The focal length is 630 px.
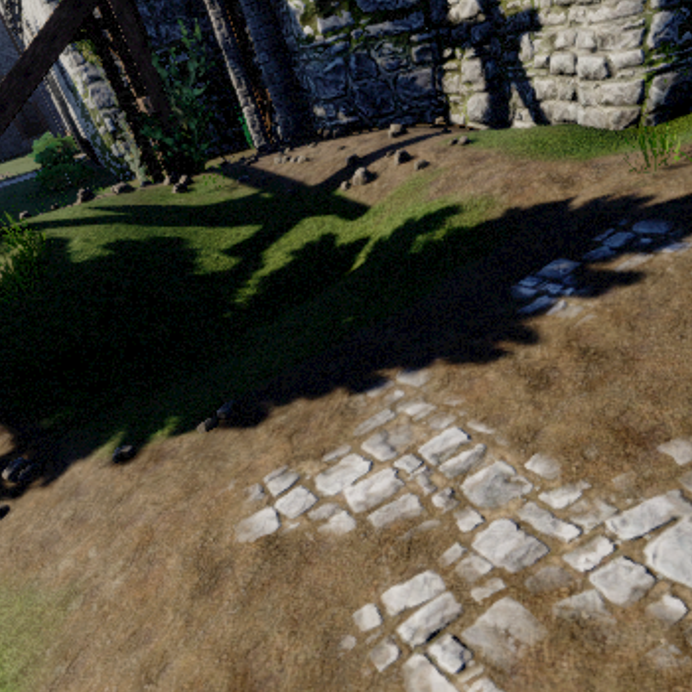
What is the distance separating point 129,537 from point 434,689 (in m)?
2.77

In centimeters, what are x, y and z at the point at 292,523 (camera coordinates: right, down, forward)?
(-36, 124, 427)

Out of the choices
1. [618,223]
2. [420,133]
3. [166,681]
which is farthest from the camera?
[420,133]

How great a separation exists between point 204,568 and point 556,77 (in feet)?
33.8

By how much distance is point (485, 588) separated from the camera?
328 cm

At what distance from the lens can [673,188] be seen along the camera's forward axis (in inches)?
255

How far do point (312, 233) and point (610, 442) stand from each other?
265 inches

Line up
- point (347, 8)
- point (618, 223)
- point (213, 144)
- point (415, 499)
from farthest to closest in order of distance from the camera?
1. point (213, 144)
2. point (347, 8)
3. point (618, 223)
4. point (415, 499)

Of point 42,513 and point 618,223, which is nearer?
point 42,513

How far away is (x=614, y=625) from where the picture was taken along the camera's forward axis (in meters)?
2.84

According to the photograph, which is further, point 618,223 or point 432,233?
point 432,233

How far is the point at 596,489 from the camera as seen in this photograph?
3646mm

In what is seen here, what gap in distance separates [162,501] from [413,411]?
2.11 m

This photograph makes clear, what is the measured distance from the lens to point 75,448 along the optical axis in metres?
6.43

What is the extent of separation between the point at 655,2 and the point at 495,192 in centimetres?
362

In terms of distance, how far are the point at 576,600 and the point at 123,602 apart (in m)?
2.94

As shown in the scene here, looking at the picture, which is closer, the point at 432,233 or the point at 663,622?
the point at 663,622

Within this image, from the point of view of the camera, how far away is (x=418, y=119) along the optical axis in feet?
47.7

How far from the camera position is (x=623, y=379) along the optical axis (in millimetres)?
4436

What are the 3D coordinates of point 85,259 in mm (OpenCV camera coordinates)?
(-4040, -1295, 10226)

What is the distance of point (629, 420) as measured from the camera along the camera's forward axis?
407 cm

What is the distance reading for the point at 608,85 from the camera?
9662mm

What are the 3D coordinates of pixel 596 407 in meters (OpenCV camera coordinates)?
(1.74, 0.44, 4.28)
